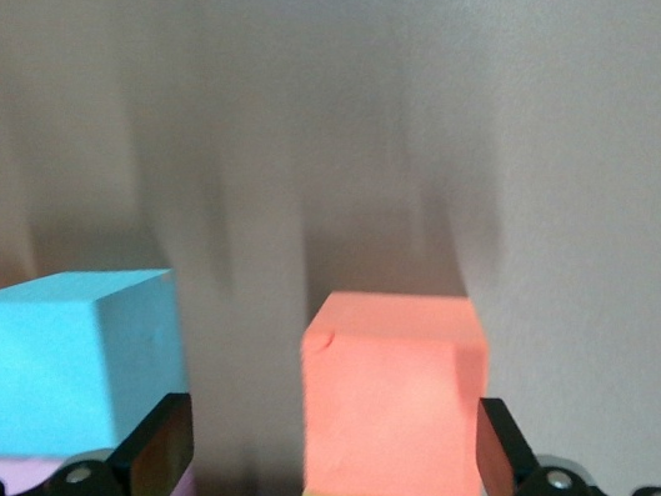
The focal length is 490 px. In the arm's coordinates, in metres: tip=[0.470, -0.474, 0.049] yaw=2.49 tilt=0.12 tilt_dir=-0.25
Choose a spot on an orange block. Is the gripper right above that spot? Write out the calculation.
Orange block: at (394, 364)
Going straight down, the gripper lands at: (335, 422)
Gap right in the image ≈ 0.020 m
Gap up in the image ≈ 0.022 m
Image right, in the arm's axes = (cos(yaw), sin(yaw)) = (cos(2.49), sin(2.49)) = (-0.795, 0.606)
Image up, in the arm's axes = (-sin(yaw), cos(yaw)) = (-0.606, -0.795)
Move = gap right × image right + gap up × image up = 0.020 × (-0.795, 0.606) + 0.022 × (-0.606, -0.795) = (-0.029, -0.005) m
New position = tip + move = (0.470, -0.474) + (-0.029, -0.005) = (0.441, -0.479) m
Length of the move = √((-0.029)² + (-0.005)²) = 0.029 m
Lined up (within 0.02 m)? 0.029 ≥ 0.02, so no
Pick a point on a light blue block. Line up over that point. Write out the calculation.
Light blue block: at (71, 355)
Going straight down, the gripper lands at: (335, 422)
Gap right in the image ≈ -0.097 m
Gap up in the image ≈ 0.020 m
Image right, in the arm's axes = (cos(yaw), sin(yaw)) = (cos(2.49), sin(2.49)) = (-0.795, 0.606)
Image up, in the arm's axes = (-sin(yaw), cos(yaw)) = (-0.606, -0.795)
Move = gap right × image right + gap up × image up = -0.097 × (-0.795, 0.606) + 0.020 × (-0.606, -0.795) = (0.065, -0.075) m
New position = tip + move = (0.470, -0.474) + (0.065, -0.075) = (0.535, -0.549) m
Length of the move = √(0.065² + (-0.075)²) = 0.099 m
Lined up before moving (within 0.02 m)? 0.099 ≥ 0.02, so no
